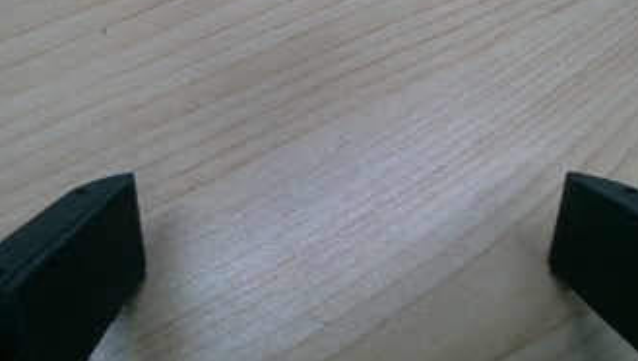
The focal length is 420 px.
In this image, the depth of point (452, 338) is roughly 9.5 cm.
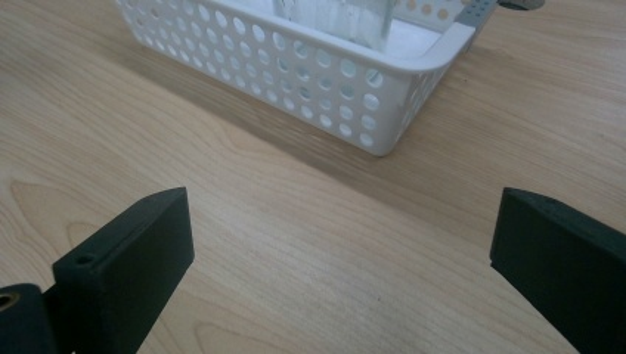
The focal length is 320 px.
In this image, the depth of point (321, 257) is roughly 16.4 cm.
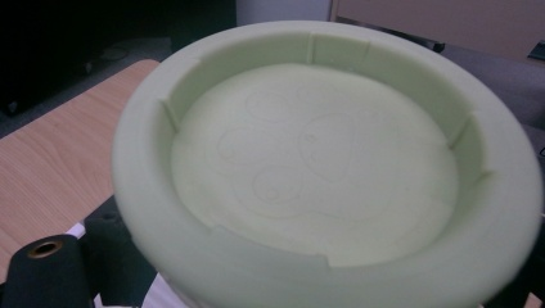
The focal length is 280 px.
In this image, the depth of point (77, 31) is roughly 139.6 cm.
